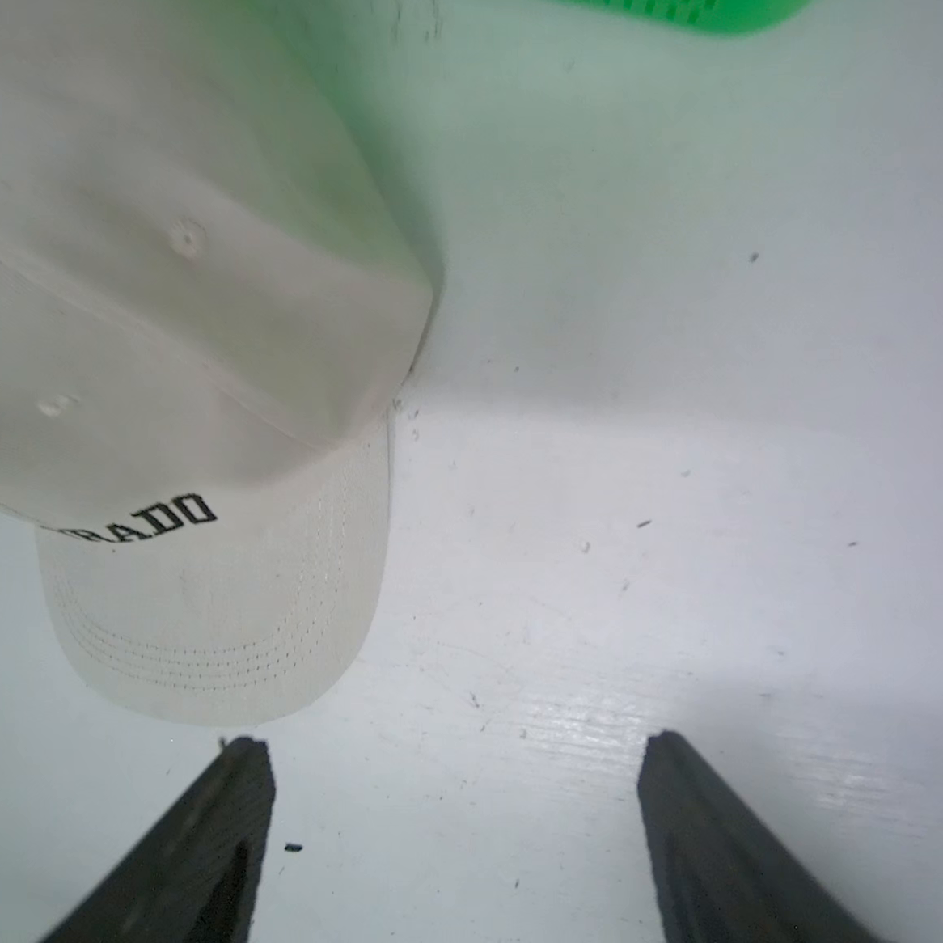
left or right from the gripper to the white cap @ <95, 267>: left
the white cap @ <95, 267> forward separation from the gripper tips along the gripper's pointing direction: 0.066 m
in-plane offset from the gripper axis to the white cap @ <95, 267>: left: 0.082 m / up: 0.067 m
